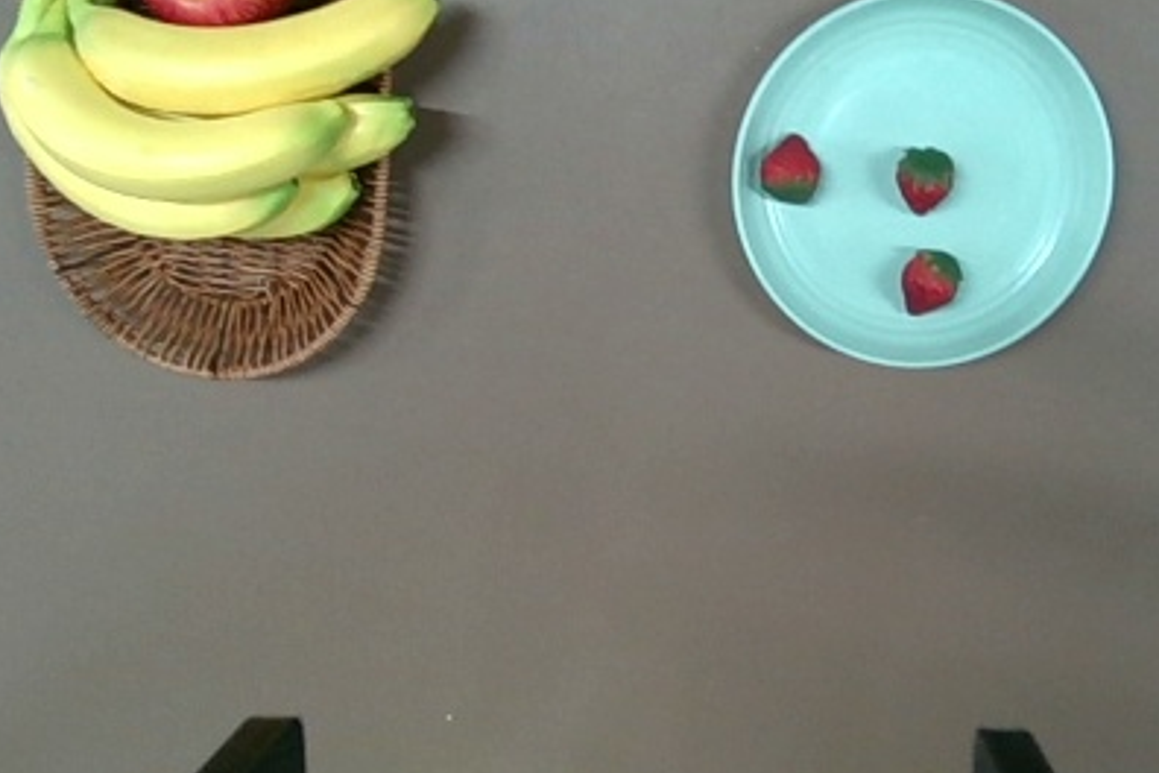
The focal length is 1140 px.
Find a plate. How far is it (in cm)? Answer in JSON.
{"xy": [1025, 74], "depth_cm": 59.4}
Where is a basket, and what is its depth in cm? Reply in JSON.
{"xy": [209, 291], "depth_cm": 65.8}
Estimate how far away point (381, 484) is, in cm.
68.9
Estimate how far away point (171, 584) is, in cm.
71.6
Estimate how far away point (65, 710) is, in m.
0.74
